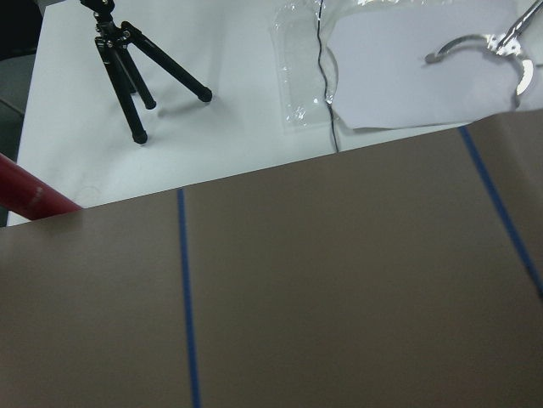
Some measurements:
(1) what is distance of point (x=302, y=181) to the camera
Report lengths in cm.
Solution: 54.2 cm, roughly.
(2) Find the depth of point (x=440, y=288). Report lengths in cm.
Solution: I'd say 45.0 cm.
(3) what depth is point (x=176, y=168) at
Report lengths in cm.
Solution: Depth: 72.0 cm.
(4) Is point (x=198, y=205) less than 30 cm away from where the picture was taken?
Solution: No.
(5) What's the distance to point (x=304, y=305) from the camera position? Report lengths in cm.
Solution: Approximately 47.2 cm.
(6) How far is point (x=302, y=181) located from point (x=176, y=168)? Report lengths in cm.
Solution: Roughly 28.2 cm.
